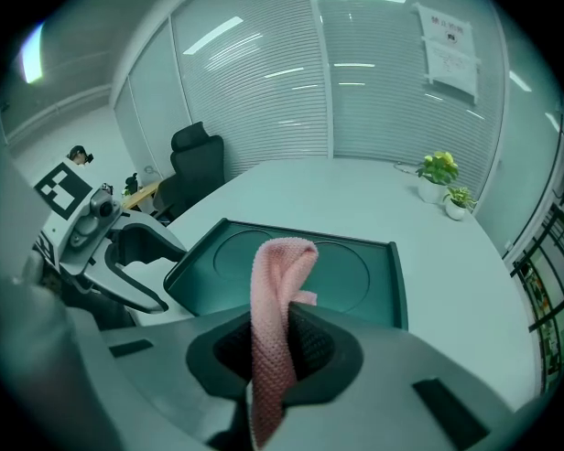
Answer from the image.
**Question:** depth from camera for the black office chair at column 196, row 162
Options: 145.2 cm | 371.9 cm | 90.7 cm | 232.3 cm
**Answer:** 90.7 cm

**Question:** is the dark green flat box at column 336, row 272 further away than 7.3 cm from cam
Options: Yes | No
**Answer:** Yes

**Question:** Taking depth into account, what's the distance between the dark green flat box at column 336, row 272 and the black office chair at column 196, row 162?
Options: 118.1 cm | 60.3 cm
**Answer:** 118.1 cm

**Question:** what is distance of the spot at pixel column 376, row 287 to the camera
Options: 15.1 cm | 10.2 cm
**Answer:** 10.2 cm

